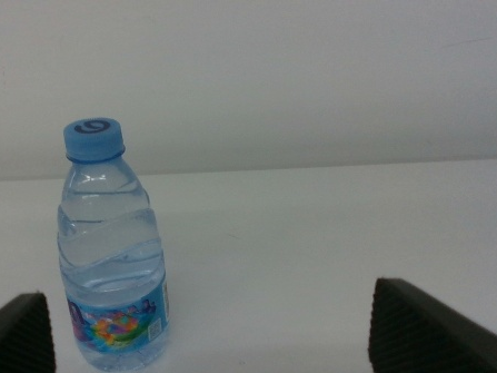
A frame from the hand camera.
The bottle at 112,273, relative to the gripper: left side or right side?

left

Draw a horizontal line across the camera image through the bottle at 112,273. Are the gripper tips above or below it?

below

